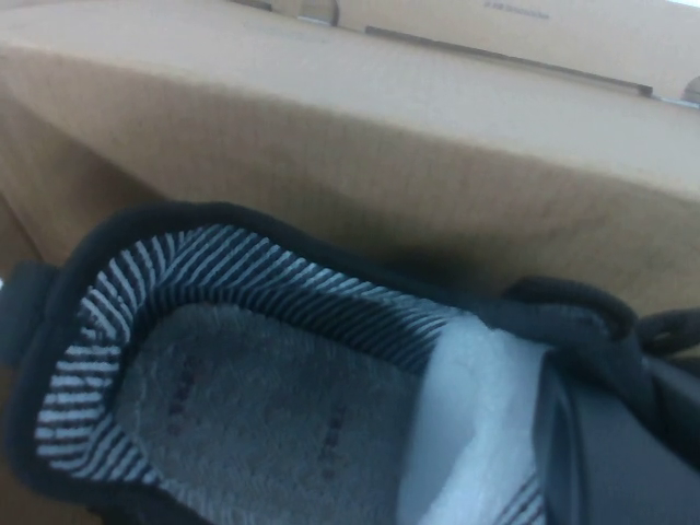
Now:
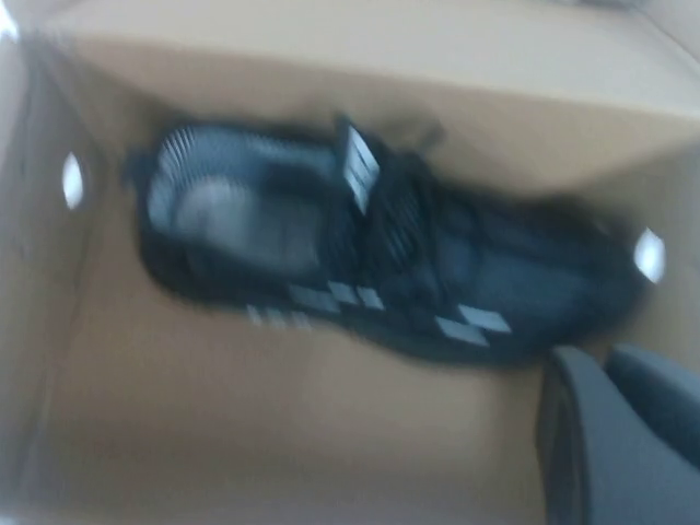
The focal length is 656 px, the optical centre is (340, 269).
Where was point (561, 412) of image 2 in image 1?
on the gripper
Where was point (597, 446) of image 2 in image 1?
on the gripper
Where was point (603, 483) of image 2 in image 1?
on the gripper
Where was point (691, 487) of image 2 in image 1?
on the gripper
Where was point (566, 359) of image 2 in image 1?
on the gripper
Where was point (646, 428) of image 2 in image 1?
on the gripper
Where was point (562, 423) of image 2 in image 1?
on the gripper
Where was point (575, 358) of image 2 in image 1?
on the gripper
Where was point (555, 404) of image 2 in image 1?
on the gripper
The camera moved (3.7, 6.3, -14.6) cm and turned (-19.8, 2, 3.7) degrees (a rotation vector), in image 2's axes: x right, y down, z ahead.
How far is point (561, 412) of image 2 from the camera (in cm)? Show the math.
Match in image 1: it moves with the camera, so can't triangulate
Depth by eye ≈ 10.8 cm
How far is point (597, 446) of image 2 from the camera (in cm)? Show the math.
Match in image 1: it moves with the camera, so can't triangulate
Depth by eye ≈ 8.3 cm
